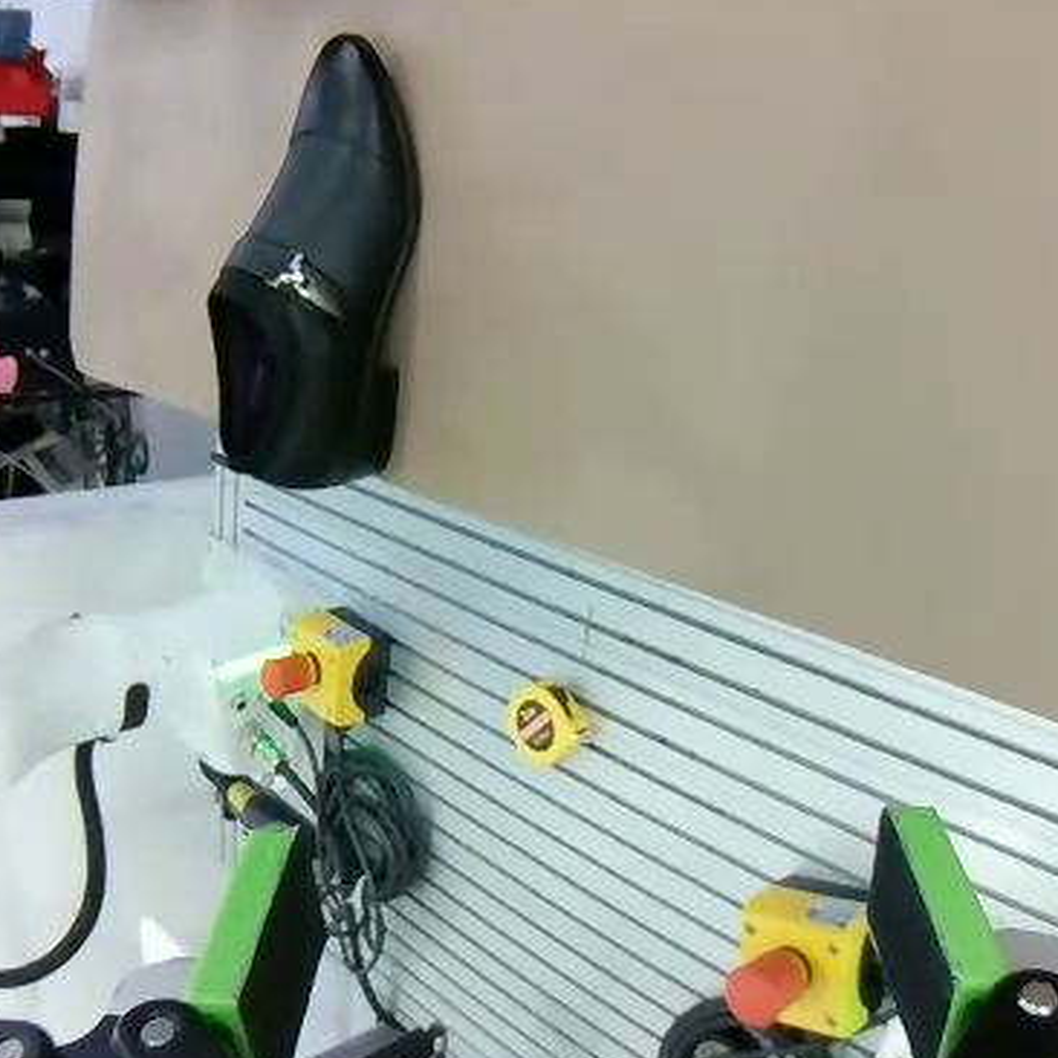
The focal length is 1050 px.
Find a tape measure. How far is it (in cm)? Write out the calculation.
Position in the image: (550, 724)
Opposite edges: (522, 690), (569, 753)
Span in the image = sqrt((569 - 522)**2 + (753 - 690)**2) = 79 px
Real span ~ 5.7 cm
Distance from the camera = focal length * real span / span in the image = 1050 * 5.7 / 79 = 75.8 cm
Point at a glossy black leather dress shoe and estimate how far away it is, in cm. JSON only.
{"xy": [304, 290], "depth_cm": 55.6}
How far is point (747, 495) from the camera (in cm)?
46.8
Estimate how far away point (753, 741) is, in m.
0.652
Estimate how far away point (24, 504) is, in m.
2.018
